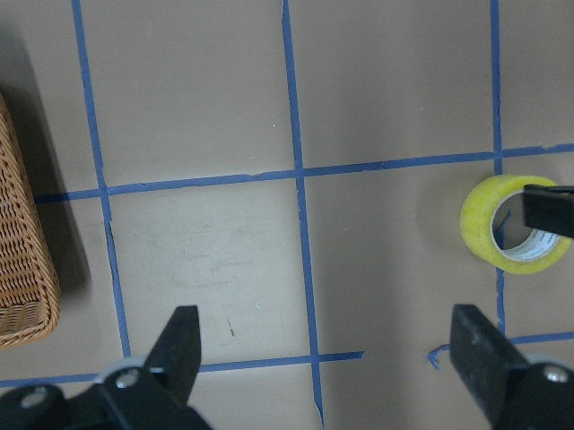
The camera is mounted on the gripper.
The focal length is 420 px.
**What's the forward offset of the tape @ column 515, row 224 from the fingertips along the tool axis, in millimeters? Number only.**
360

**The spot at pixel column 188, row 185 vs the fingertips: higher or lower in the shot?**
higher

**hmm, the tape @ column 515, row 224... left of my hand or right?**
right

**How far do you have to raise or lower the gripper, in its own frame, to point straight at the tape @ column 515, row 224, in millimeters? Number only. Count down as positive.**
48

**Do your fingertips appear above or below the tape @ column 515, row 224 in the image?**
below

